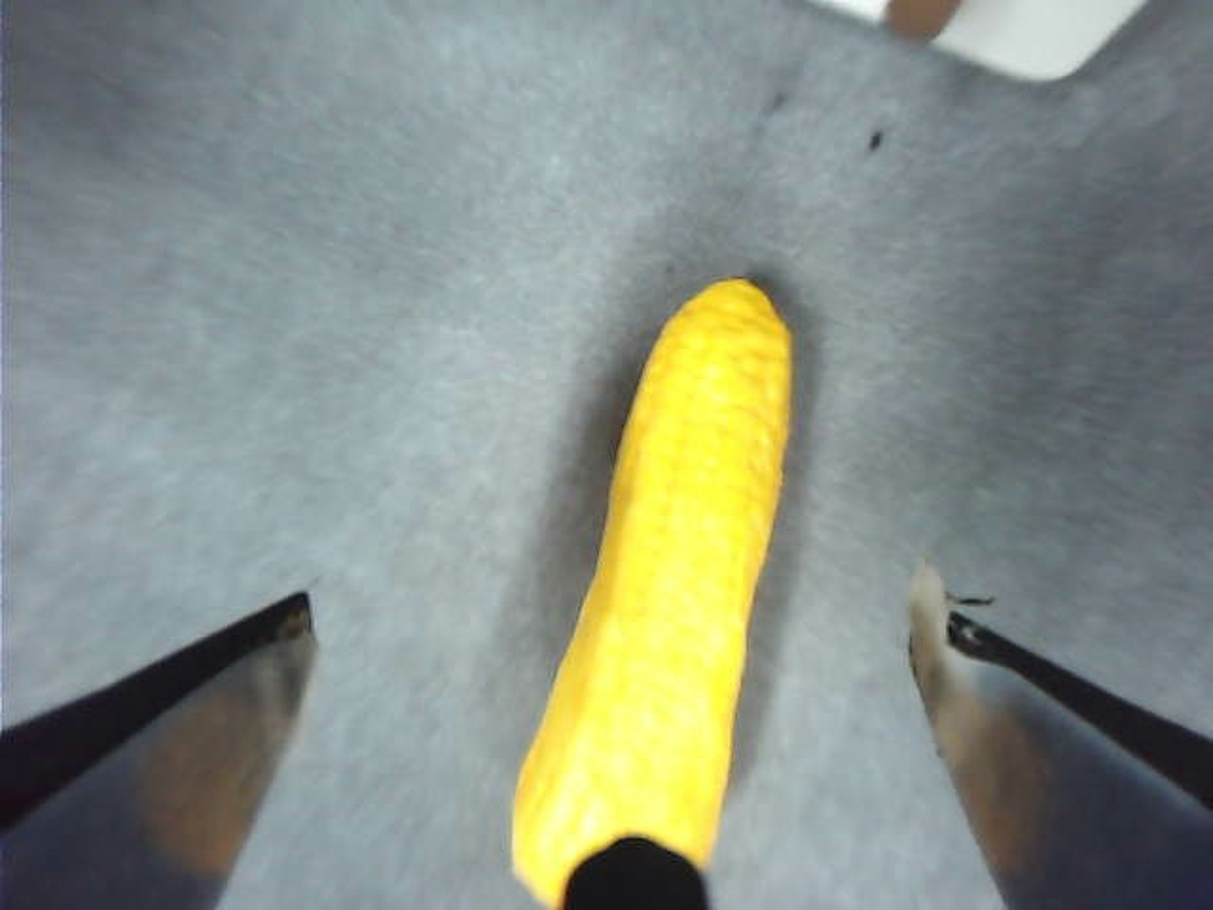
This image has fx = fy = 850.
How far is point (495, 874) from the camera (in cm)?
20.6
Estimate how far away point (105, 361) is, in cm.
21.2
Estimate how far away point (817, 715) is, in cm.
20.2
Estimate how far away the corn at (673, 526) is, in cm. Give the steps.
Real size ≈ 11.5 cm
Endpoints: (611, 840), (723, 280)
Size in the image = √((723 - 611)² + (840 - 280)²) = 571 px
Depth = focal length × real size / size in the image = 850 × 11.5 / 571 = 17.1 cm
